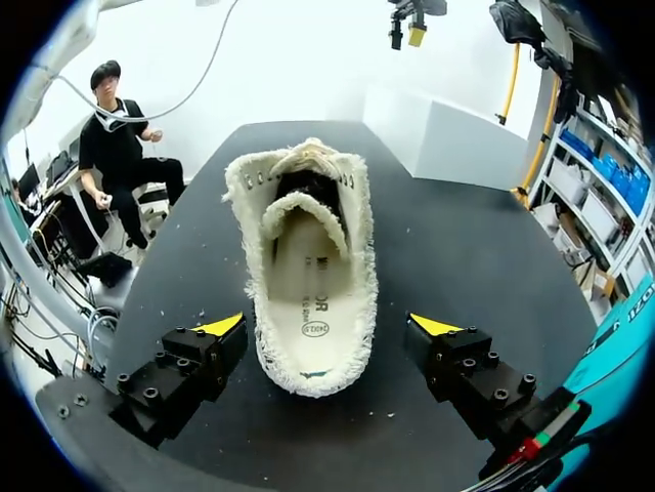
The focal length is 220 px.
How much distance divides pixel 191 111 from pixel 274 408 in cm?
179.4

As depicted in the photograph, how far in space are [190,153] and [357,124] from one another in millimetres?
1503

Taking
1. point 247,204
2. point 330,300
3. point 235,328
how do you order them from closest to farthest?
1. point 235,328
2. point 247,204
3. point 330,300

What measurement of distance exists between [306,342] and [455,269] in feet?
0.570

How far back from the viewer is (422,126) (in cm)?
29.0

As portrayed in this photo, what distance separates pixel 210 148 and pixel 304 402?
1795mm

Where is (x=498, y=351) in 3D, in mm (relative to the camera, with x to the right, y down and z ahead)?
(156, 99, 134)

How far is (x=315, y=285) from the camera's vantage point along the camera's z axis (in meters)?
0.153

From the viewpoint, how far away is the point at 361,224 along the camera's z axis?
0.122 m

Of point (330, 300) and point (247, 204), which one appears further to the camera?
point (330, 300)

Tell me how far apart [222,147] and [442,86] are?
5.095 feet

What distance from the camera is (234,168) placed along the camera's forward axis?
11.6 centimetres

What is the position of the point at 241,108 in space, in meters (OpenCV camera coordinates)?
(-0.622, -0.952, 1.220)

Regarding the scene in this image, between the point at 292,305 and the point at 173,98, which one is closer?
the point at 292,305

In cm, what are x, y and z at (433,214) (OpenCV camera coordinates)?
(14.2, -3.9, 26.9)

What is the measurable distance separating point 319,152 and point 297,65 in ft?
4.546

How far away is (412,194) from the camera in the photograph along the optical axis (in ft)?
0.996

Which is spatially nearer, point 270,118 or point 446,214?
point 446,214

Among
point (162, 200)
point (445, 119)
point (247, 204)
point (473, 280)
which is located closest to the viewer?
point (247, 204)

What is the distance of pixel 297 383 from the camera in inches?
3.64

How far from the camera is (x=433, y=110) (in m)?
0.256

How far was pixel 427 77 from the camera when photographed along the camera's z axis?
1.070 m

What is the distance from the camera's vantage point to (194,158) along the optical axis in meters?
1.426
